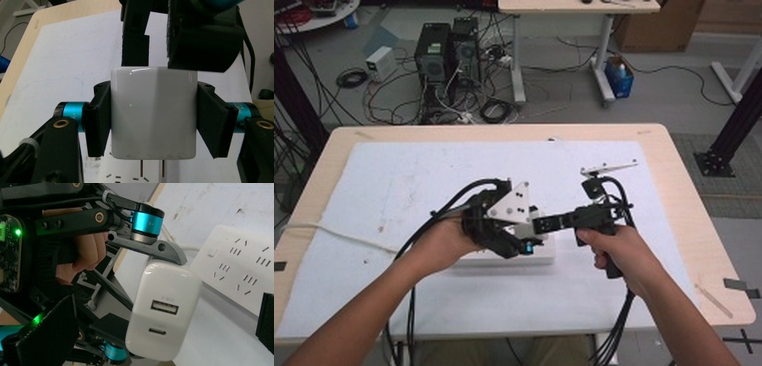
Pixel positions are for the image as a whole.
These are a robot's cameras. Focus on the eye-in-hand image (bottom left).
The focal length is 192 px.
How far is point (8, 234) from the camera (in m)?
0.09
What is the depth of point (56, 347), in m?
0.09
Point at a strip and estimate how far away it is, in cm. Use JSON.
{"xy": [269, 267], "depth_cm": 21.3}
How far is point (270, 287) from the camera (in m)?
0.20
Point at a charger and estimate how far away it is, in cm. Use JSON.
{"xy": [164, 311], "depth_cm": 7.2}
